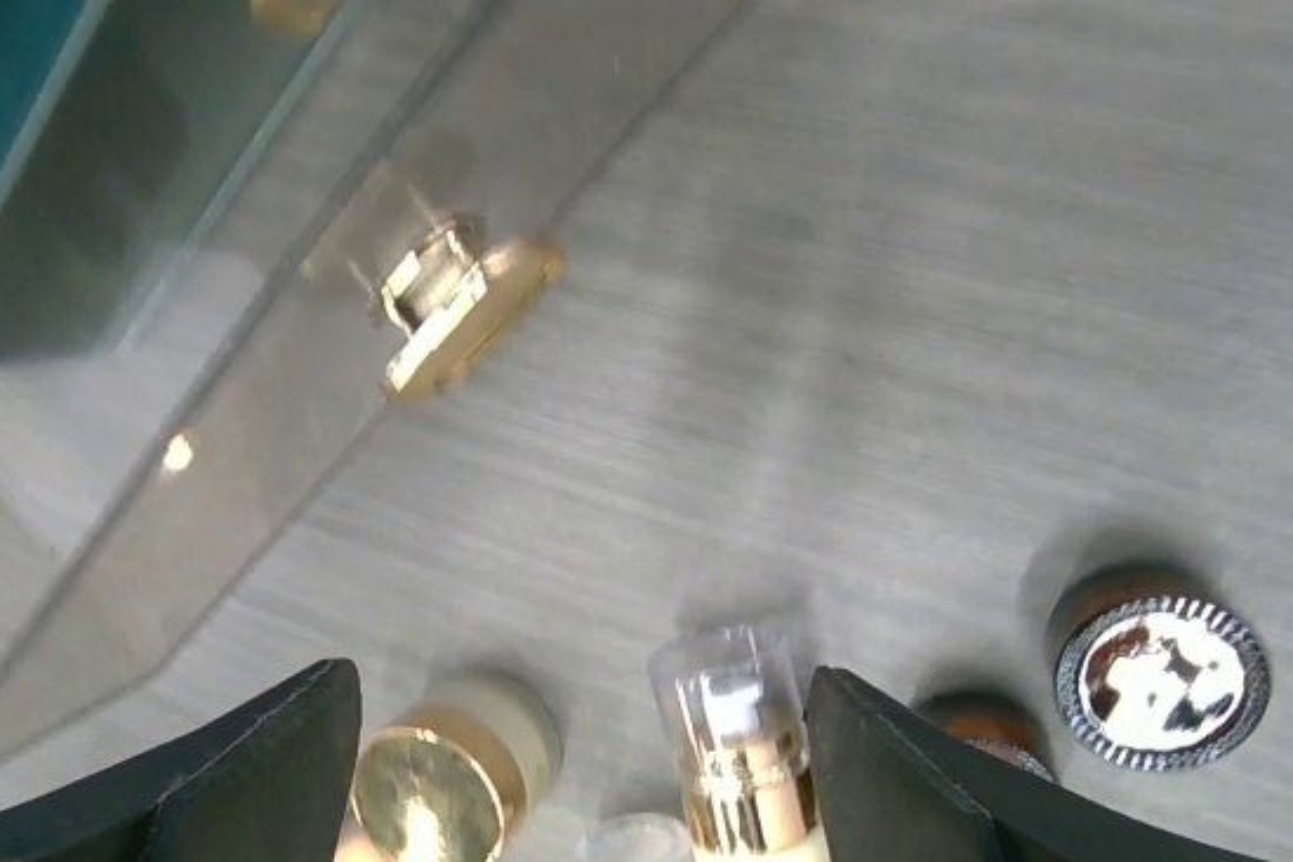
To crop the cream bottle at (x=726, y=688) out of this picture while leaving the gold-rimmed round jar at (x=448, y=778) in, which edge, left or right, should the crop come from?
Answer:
Right
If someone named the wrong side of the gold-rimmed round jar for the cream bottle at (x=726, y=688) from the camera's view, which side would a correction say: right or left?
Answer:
Right
